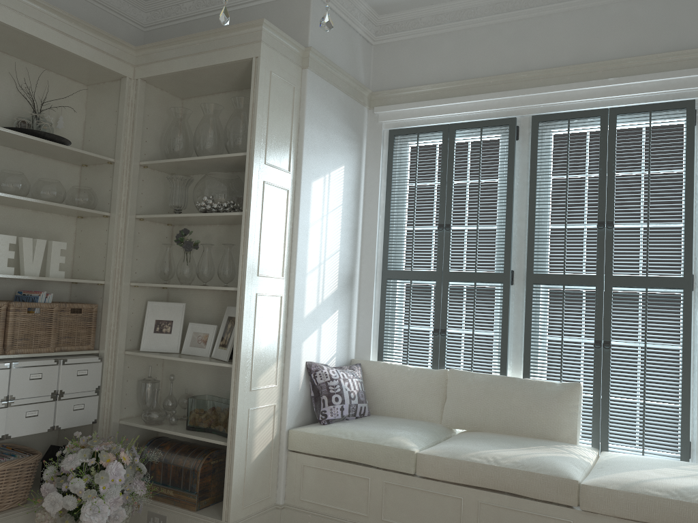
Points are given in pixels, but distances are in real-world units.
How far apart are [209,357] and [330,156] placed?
4.70ft

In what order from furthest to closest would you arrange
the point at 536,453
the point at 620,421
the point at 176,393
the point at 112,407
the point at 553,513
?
the point at 176,393 → the point at 112,407 → the point at 620,421 → the point at 536,453 → the point at 553,513

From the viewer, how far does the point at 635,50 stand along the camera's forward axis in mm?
3442

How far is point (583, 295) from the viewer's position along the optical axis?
3451mm

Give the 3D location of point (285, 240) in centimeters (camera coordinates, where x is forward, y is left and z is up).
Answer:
(344, 36, 12)

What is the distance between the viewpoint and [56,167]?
3.66 meters

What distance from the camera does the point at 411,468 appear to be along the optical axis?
3057mm

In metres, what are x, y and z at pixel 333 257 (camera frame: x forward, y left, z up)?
(3.85, 0.10, 0.03)

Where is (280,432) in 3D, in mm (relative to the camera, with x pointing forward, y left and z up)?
(3431, 389, -969)

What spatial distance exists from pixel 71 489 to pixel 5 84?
2220 mm

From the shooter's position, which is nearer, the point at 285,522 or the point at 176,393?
the point at 285,522

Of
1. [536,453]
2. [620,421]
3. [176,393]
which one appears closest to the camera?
[536,453]

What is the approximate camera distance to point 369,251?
13.6 ft

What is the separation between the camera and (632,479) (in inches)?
104

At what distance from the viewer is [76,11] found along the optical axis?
3788mm

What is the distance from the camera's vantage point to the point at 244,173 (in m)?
3.70

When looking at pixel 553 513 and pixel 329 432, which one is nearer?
pixel 553 513

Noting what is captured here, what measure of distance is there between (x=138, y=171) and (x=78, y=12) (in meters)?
1.12

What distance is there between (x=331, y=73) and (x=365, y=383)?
1984 mm

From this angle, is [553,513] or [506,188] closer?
[553,513]

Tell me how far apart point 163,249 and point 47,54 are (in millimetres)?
1290

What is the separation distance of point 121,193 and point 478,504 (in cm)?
264

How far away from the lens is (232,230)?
3702 millimetres
